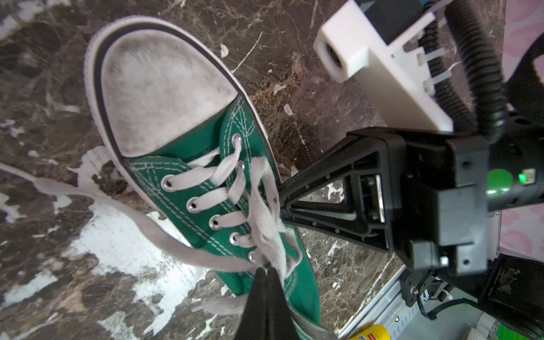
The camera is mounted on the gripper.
**Question:** How far is the scuffed white toe cap from where the picture was taken, in millimeters? Tell me briefly.
**Answer:** Somewhere near 95 millimeters.

**Question:** How far from the sneaker at (180,126) is the scuffed white toe cap at (165,89), in millimeters? Tell me briefly.
**Answer:** Somewhere around 18 millimeters.

**Question:** Does the scuffed white toe cap measure less than 40 millimeters from side to side? (Y/N)
**Answer:** N

